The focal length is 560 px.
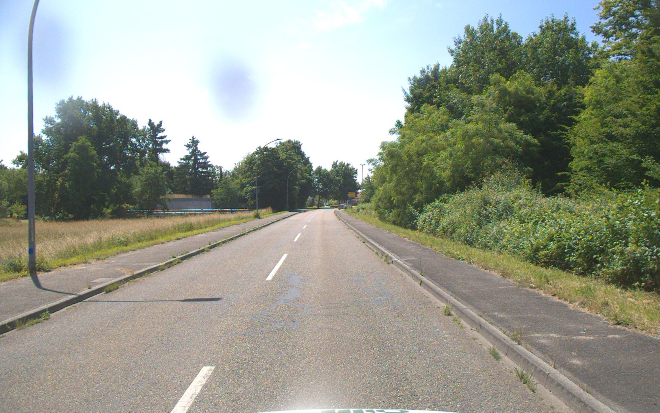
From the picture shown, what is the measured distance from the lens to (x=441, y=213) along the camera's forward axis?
28.6m

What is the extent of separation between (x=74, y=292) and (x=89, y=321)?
2377mm

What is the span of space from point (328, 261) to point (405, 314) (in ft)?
24.1

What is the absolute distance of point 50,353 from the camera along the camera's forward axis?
19.4ft

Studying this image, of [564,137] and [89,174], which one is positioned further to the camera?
[89,174]

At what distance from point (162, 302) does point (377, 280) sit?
168 inches

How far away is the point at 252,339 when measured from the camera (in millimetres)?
6325

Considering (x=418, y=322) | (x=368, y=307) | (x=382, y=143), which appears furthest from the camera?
(x=382, y=143)

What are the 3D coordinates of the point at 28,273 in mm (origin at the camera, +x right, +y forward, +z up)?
(-6533, 11792, -1417)

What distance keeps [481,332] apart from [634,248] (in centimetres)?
539

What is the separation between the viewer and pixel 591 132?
2886cm

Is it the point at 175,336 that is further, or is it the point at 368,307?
the point at 368,307

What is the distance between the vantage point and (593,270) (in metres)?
12.9

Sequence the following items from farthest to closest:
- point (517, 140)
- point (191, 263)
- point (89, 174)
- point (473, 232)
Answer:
point (89, 174) → point (517, 140) → point (473, 232) → point (191, 263)

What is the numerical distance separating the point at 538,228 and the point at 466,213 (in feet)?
27.4

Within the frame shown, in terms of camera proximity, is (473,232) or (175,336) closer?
(175,336)

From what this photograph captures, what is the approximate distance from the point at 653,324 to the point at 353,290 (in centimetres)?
489

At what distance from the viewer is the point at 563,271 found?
39.4 ft

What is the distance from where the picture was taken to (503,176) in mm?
28246

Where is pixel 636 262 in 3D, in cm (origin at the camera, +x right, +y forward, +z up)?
(589, 1086, -111)

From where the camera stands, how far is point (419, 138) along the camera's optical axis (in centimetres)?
3707

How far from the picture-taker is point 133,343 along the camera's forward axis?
620 centimetres

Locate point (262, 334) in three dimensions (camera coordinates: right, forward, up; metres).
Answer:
(-0.85, 6.54, -1.47)
